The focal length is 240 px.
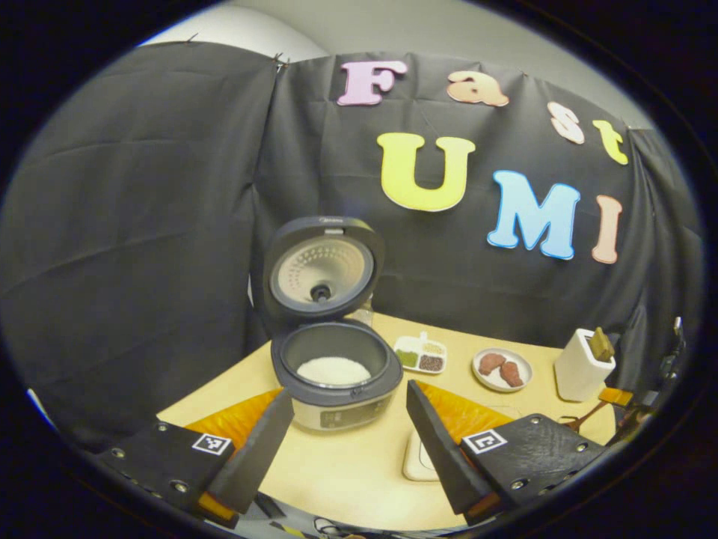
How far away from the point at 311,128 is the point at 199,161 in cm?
49.9

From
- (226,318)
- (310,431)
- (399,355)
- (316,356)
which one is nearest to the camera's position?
(310,431)

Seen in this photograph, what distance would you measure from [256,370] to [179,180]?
0.793 meters

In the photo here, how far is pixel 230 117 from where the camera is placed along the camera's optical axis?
2.377 ft

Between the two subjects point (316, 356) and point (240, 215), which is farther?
point (240, 215)

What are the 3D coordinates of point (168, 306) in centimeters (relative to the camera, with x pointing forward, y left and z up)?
(68.1, 71.8, -15.2)

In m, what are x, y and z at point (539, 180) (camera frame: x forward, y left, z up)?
(0.622, -0.658, 0.374)

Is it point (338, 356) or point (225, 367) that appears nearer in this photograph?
point (338, 356)

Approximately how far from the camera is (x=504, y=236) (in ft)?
2.410

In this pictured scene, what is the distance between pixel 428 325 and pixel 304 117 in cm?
115.8

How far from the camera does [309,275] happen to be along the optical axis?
0.482 m

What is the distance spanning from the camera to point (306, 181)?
91.1 cm

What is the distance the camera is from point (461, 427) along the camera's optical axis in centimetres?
7.6

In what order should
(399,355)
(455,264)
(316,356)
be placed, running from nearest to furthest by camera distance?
1. (316,356)
2. (399,355)
3. (455,264)

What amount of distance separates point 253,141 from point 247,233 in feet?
1.630

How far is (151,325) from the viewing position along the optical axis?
24.05 inches

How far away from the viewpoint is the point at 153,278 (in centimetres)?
62.0

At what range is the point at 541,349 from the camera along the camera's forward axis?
2.226ft

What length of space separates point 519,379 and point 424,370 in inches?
11.98

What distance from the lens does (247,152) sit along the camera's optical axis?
860mm

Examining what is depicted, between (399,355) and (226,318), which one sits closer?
(399,355)

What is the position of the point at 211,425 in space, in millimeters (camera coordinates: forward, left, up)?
(72, 69, -83)

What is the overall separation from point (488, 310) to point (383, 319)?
0.414m
